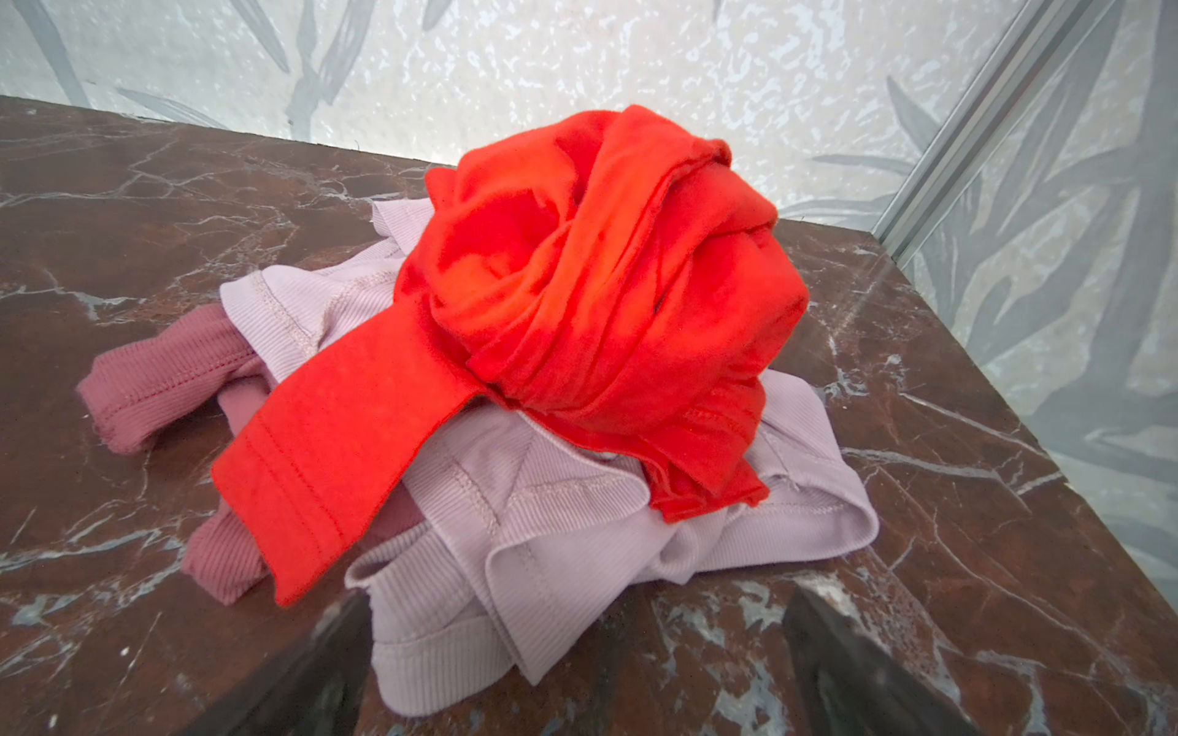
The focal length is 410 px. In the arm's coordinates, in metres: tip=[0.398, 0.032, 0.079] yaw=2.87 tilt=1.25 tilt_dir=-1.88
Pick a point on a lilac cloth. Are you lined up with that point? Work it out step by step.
Lilac cloth: pixel (574, 528)
Spot straight below the gripper: (553, 652)
Gap right in the image ≈ 0.005 m
Gap up in the image ≈ 0.028 m
Image right, in the arm's axes = (cos(yaw), sin(yaw)) = (cos(2.87), sin(2.87)) = (-0.963, 0.268)
Image up, in the arm's axes = (-sin(yaw), cos(yaw)) = (-0.268, -0.963)
Move = gap right × image right + gap up × image up = 0.005 × (-0.963, 0.268) + 0.028 × (-0.268, -0.963) = (-0.012, -0.026) m
New position = tip + move = (0.398, 0.032) + (-0.012, -0.026) = (0.386, 0.006) m
Distance to move = √((-0.012)² + (-0.026)²) = 0.029 m
Lined up (within 0.02 m)? 0.029 ≥ 0.02, so no
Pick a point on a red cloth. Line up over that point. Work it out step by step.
Red cloth: pixel (574, 287)
Spot straight below the gripper: (553, 652)
Gap right in the image ≈ -0.002 m
Gap up in the image ≈ 0.065 m
Image right, in the arm's axes = (cos(yaw), sin(yaw)) = (cos(2.87), sin(2.87)) = (-0.963, 0.268)
Image up, in the arm's axes = (-sin(yaw), cos(yaw)) = (-0.268, -0.963)
Move = gap right × image right + gap up × image up = -0.002 × (-0.963, 0.268) + 0.065 × (-0.268, -0.963) = (-0.015, -0.063) m
New position = tip + move = (0.398, 0.032) + (-0.015, -0.063) = (0.383, -0.031) m
Distance to move = √((-0.015)² + (-0.063)²) = 0.065 m
Lined up before the move (within 0.02 m)? 0.065 ≥ 0.02, so no
